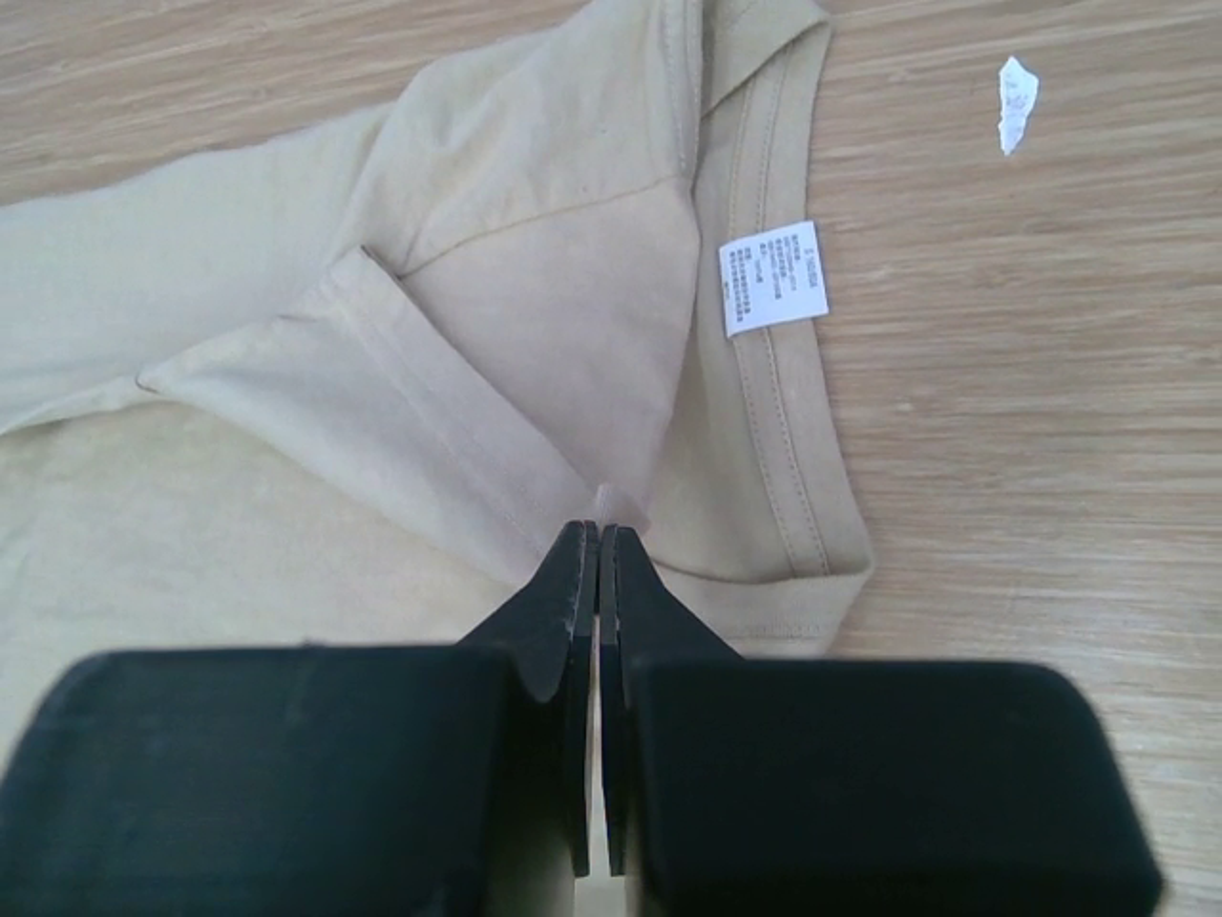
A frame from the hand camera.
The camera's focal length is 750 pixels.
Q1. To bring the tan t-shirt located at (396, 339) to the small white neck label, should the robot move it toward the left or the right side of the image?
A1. right

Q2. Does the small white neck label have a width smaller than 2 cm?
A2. no

